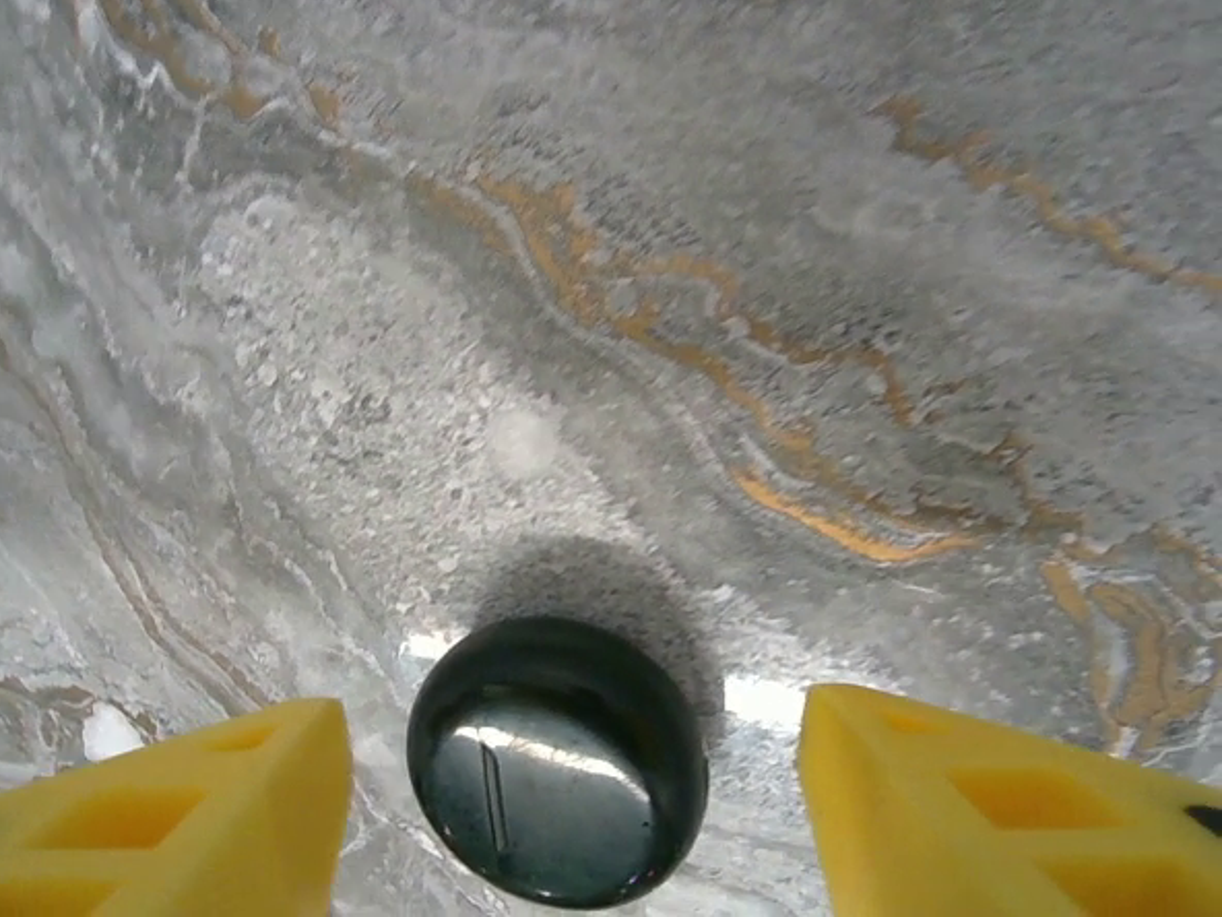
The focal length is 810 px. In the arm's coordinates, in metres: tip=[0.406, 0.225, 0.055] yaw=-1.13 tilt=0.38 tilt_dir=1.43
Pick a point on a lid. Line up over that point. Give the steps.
Lid: at (554, 750)
Going straight down, the gripper lands at: (649, 587)
Gap right in the picture: about -0.009 m
Gap up in the picture: about -0.019 m
Picture right, in the arm's axes = (cos(yaw), sin(yaw)) = (cos(-1.13), sin(-1.13)) = (0.427, -0.904)
Picture up, in the arm's axes = (-sin(yaw), cos(yaw)) = (0.904, 0.427)
Move = gap right * picture right + gap up * picture up = -0.009 * (0.427, -0.904) + (-0.019) * (0.904, 0.427) = (-0.021, 0.000) m
New position = tip + move = (0.406, 0.225) + (-0.021, 0.000) = (0.385, 0.225) m
Distance to move = sqrt((-0.021)^2 + 0.000^2) = 0.021 m
Lined up before moving (within 0.02 m)? 0.021 >= 0.02, so no
